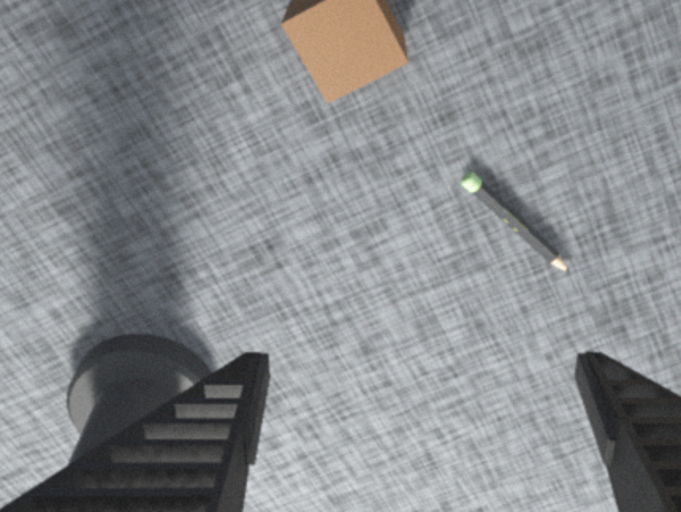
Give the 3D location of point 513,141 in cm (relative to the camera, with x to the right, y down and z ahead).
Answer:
(9.3, -6.1, 42.8)

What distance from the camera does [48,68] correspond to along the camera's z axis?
1.367 feet

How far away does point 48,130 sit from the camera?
43.4 cm

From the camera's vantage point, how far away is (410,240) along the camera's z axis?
46.1 cm

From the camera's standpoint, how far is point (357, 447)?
0.544m

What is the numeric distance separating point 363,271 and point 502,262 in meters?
0.081

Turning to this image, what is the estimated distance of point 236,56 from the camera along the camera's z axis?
0.409 metres

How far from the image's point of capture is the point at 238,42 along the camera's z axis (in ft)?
1.330

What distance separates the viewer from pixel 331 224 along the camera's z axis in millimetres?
458

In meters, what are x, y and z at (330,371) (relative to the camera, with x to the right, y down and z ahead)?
(-0.006, 0.072, 0.512)

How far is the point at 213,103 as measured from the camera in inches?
16.66
